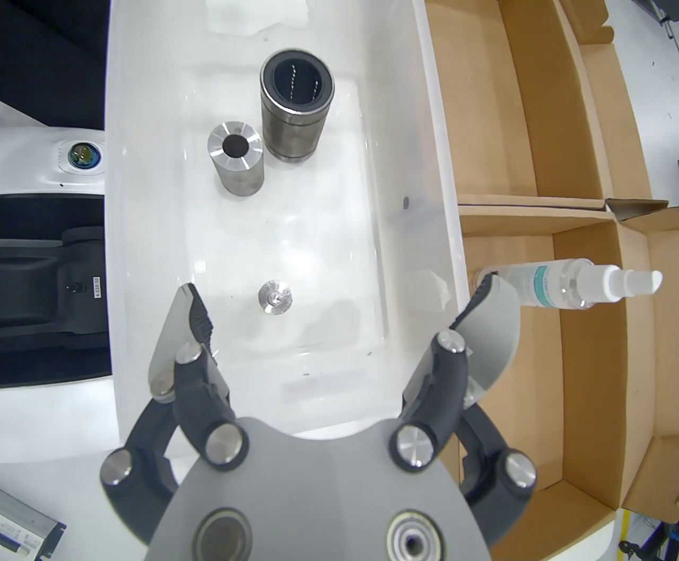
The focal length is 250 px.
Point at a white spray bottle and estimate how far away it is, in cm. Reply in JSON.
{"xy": [573, 281], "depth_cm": 17.5}
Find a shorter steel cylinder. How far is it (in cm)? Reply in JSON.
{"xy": [236, 158], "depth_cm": 17.9}
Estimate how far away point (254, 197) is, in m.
0.23
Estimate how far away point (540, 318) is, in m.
0.28
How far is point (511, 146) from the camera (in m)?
0.29
